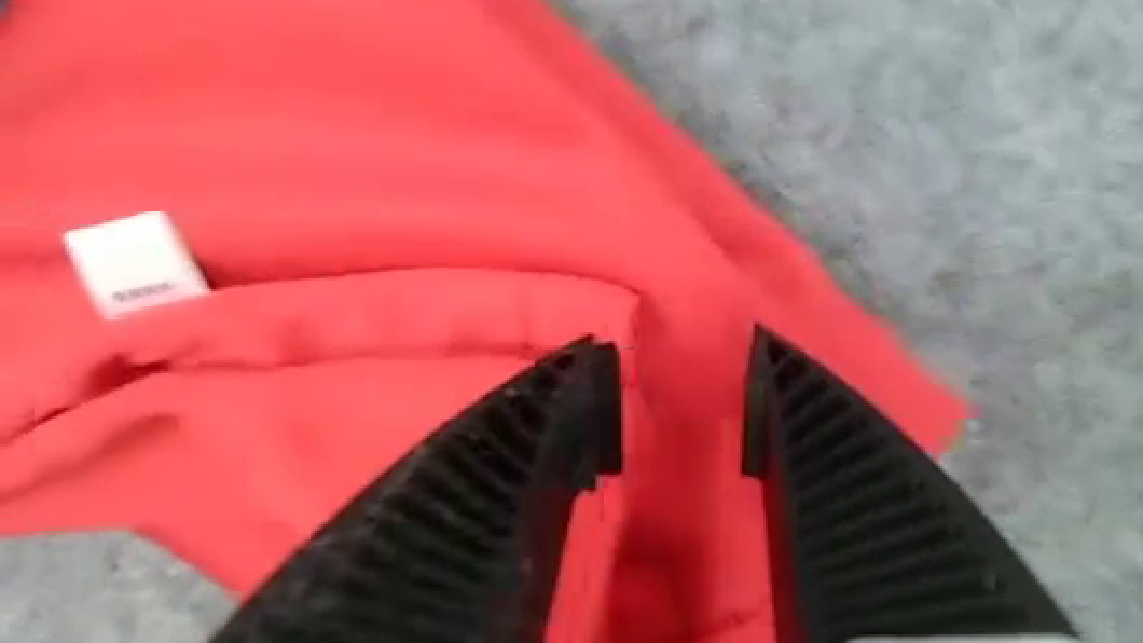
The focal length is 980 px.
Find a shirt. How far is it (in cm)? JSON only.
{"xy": [326, 225], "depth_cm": 15.3}
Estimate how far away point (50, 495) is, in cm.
16.6
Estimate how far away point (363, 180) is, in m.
0.151
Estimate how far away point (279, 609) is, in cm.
8.4
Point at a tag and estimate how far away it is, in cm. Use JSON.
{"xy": [136, 262], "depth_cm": 15.7}
